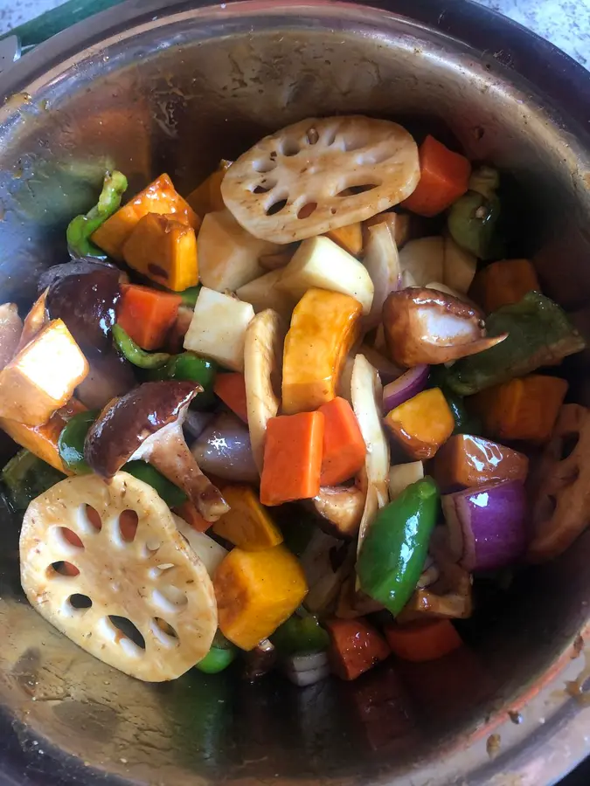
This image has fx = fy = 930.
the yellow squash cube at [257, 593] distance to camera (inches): 10.4
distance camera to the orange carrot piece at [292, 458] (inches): 10.3
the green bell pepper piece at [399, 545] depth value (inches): 10.2
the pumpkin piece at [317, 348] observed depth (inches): 10.6
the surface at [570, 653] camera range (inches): 9.0
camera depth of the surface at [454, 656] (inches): 10.5
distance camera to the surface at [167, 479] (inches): 10.9
